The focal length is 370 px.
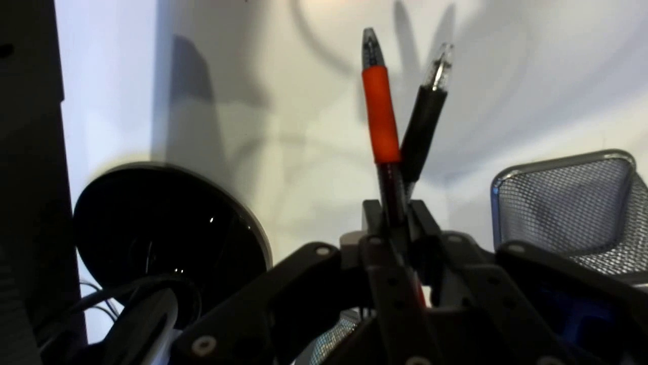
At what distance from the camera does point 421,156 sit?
0.153 meters

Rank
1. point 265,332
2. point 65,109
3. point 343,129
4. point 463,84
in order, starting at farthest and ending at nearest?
point 65,109
point 343,129
point 463,84
point 265,332

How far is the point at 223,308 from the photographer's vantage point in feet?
0.311

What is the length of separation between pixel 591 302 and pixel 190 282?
32.3cm

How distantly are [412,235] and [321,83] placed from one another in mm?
152

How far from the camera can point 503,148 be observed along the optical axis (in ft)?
0.895

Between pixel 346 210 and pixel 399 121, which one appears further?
pixel 346 210

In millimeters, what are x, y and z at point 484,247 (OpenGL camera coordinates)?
(136, -54, -322)

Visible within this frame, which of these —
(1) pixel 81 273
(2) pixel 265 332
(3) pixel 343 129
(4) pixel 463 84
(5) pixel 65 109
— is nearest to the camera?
(2) pixel 265 332

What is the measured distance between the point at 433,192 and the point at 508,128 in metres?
0.072

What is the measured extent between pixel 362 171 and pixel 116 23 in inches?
8.09

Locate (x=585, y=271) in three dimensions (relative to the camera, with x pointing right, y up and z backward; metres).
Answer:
(0.075, -0.025, -0.108)

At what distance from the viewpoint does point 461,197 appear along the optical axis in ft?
0.981

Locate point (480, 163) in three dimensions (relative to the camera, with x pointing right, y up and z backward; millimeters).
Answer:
(116, 16, -281)

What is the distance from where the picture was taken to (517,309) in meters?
0.086

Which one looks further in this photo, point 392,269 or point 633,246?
point 633,246

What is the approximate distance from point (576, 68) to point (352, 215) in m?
0.190

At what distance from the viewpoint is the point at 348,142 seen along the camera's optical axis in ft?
0.934

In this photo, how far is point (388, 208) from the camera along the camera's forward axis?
151 millimetres

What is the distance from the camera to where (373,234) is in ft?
0.434

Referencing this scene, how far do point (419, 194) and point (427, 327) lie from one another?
0.231 m

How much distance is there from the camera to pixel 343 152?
0.951 feet

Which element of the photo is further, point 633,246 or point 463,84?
point 633,246
